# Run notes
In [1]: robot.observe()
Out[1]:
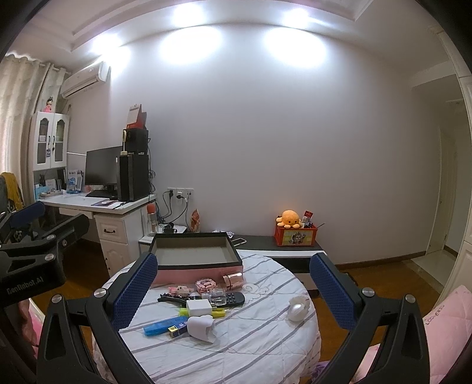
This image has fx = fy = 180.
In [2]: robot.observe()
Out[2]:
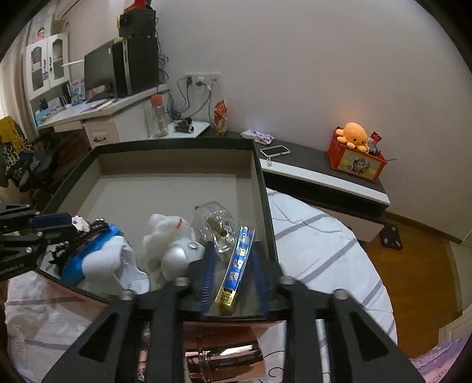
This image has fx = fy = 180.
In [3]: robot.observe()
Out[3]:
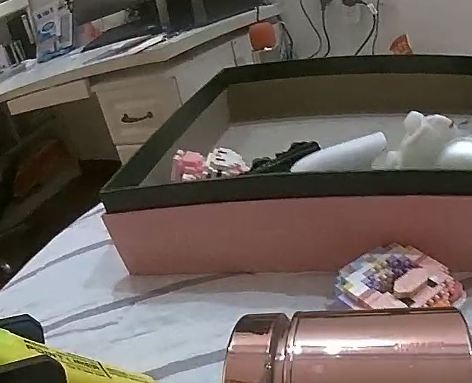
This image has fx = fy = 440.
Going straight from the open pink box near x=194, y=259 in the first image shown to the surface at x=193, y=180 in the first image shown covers 100.7 cm.
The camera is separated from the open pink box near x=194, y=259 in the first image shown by 58.1 cm.
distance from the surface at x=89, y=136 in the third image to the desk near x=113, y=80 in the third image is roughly 123.3 cm
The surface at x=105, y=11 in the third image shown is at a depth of 148.0 cm.
